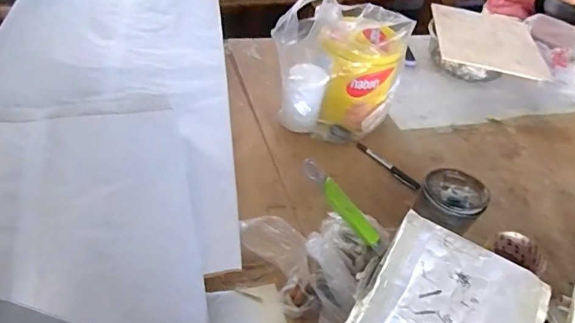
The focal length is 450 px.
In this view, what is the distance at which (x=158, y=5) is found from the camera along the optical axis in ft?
3.075

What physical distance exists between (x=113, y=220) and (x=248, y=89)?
0.420 meters

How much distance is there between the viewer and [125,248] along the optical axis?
1.738 ft

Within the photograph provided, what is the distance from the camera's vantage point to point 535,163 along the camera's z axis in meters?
0.840

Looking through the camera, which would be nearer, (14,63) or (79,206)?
(79,206)

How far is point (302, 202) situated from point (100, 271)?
313 mm

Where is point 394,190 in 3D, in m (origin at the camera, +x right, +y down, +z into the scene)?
(0.173, 0.048, 0.745)

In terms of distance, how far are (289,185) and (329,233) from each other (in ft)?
0.436

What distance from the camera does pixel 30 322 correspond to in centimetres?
46.4

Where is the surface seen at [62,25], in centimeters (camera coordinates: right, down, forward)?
(-41.2, -24.9, 81.8)

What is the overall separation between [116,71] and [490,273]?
24.81 inches

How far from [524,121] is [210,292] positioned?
74.1 cm

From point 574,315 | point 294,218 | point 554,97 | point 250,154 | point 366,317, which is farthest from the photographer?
point 554,97

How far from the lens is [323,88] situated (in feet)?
2.519

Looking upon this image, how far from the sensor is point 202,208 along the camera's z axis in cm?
59.4

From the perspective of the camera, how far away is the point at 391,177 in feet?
2.522

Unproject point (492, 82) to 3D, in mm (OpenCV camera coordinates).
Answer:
(454, -174, 1043)

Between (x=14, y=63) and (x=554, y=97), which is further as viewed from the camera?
(x=554, y=97)

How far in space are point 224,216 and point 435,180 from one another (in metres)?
0.291

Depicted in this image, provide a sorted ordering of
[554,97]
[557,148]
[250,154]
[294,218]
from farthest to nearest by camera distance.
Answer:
[554,97] → [557,148] → [250,154] → [294,218]

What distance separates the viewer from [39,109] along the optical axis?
0.647 metres

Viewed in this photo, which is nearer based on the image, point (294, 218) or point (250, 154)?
point (294, 218)

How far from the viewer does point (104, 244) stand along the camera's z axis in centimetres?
52.6
